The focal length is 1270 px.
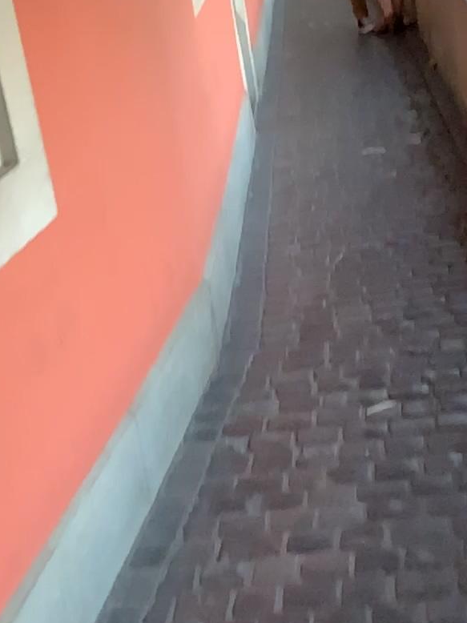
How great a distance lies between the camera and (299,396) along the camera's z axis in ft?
10.6

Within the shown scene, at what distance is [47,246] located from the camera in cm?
240

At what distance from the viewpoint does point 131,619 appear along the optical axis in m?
2.42

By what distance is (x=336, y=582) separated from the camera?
2.41 m

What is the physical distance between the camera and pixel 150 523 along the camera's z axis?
2.72 m

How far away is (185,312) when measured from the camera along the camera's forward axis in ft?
11.3

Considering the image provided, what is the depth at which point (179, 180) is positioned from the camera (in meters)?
3.55

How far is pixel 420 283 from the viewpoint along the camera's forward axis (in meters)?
3.85

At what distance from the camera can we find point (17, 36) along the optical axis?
228 cm
